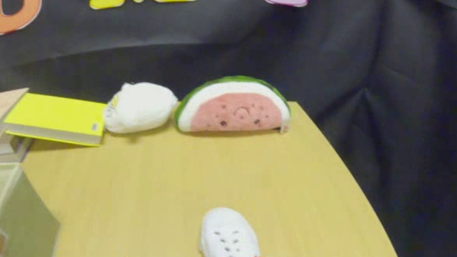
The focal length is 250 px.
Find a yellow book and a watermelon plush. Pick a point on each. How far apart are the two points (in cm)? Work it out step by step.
Yellow book: pixel (52, 118), depth ~ 56.7 cm
Watermelon plush: pixel (233, 104), depth ~ 58.4 cm
Gap in the image plane ~ 46.0 cm
Depth gap = 58.4 - 56.7 = 1.7 cm
Distance = sqrt(gap in the image plane**2 + depth gap**2) = sqrt(46.0**2 + 1.7**2) = 46.0 cm
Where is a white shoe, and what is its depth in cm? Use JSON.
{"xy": [230, 248], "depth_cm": 32.3}
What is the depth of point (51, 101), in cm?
61.5
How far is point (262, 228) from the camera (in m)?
0.41
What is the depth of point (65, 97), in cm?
80.1
